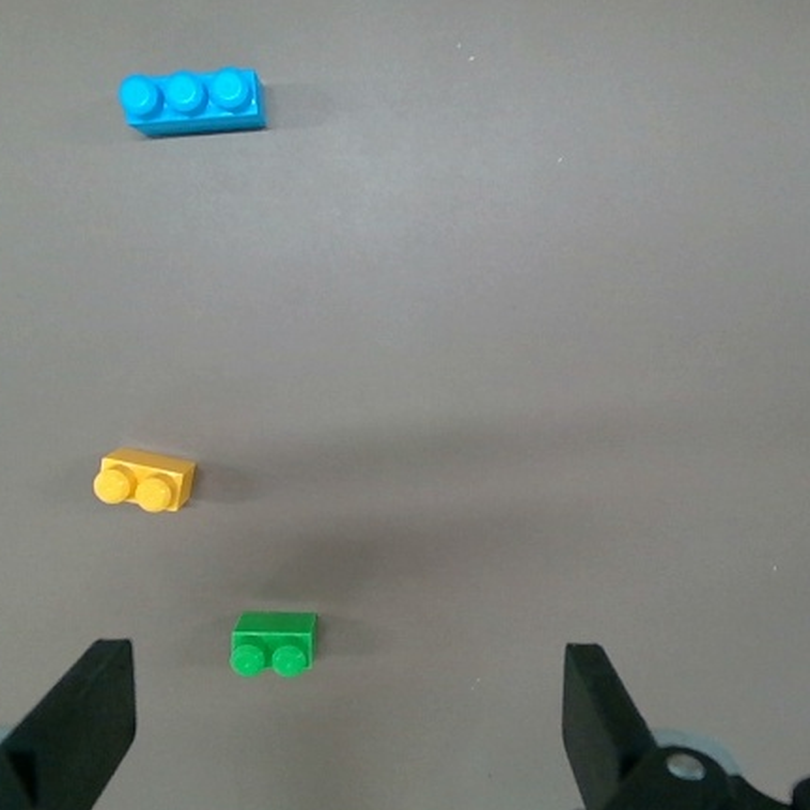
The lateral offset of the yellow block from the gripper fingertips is 18 cm to the left.
